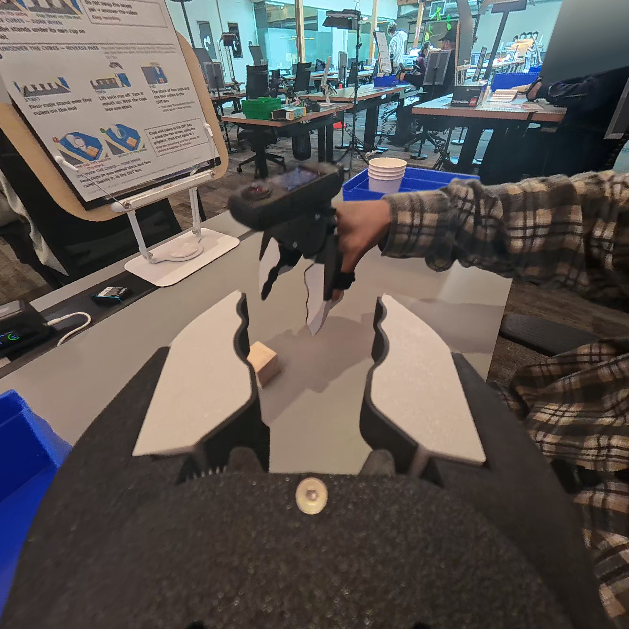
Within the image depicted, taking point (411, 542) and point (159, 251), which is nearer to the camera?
point (411, 542)

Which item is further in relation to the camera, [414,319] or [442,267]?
[442,267]

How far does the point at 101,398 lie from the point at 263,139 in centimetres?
283.1

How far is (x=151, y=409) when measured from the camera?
0.068 metres

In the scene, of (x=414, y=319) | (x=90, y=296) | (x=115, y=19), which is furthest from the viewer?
(x=90, y=296)

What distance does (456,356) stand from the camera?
88 mm

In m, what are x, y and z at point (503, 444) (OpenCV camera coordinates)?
(0.045, 0.031, 0.063)

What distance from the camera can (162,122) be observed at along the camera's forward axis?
1.535ft

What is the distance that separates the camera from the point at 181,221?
2.525 meters

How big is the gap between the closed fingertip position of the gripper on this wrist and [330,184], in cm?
16.3

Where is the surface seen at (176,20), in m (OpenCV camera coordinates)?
(-2.559, -5.449, 4.890)

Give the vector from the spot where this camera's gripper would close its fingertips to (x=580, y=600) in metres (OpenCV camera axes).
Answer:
(0.043, 0.055, -0.102)

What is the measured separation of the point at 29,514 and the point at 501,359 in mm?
1552

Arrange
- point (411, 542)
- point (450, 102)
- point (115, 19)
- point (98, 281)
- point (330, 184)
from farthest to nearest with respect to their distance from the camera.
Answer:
point (450, 102), point (98, 281), point (115, 19), point (330, 184), point (411, 542)

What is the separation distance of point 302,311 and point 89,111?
1.423 ft

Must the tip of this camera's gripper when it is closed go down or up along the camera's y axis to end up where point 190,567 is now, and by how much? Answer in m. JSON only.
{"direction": "down", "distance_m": 0.049}

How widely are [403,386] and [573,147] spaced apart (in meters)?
2.283

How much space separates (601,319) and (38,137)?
2.229 m

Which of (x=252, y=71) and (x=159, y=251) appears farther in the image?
(x=252, y=71)

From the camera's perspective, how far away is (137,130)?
0.441m

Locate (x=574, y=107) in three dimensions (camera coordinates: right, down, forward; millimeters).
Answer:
(1302, -1037, 1320)

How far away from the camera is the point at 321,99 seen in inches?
118.15

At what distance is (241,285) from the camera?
1.750ft

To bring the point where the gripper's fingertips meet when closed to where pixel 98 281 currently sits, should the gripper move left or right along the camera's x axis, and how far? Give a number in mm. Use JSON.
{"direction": "left", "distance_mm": 455}

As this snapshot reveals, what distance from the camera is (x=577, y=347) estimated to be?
450 millimetres

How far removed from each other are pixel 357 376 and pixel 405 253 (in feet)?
0.581

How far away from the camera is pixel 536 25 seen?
3972 mm
